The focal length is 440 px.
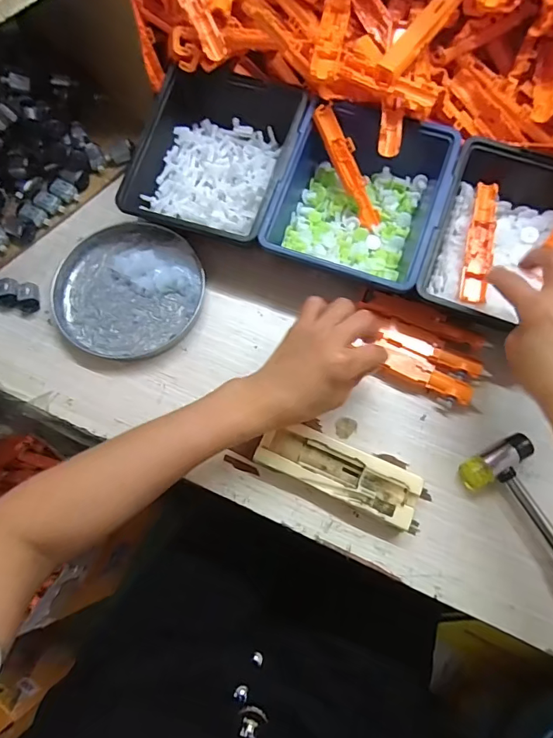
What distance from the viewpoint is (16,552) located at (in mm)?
265

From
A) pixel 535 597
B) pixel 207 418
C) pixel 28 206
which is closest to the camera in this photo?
pixel 207 418

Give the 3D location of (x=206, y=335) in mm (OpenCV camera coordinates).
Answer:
(-69, -33, 438)

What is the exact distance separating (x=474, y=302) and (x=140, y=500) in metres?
0.328

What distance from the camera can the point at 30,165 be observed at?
18.24 inches

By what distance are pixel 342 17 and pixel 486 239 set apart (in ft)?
0.802

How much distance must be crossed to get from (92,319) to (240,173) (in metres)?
0.212

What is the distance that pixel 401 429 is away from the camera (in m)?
0.407

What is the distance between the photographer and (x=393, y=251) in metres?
0.430

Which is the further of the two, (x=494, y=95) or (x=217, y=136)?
(x=217, y=136)

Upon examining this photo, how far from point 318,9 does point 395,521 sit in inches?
18.41

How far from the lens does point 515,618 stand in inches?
14.15

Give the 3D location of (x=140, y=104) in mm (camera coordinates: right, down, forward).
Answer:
(-139, -271, 455)

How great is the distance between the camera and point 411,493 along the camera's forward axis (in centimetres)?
36.9

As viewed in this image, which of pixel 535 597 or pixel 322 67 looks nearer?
pixel 535 597

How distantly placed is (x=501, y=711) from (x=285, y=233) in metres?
0.789

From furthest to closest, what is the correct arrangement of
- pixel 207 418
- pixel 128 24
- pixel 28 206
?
1. pixel 28 206
2. pixel 128 24
3. pixel 207 418

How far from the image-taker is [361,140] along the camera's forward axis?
1.493 ft

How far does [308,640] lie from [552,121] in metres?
0.533

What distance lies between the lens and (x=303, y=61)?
1.317 ft

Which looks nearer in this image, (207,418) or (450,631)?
(207,418)

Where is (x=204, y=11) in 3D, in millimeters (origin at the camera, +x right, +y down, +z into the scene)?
(-64, -320, 399)

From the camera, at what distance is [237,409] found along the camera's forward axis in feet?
1.081
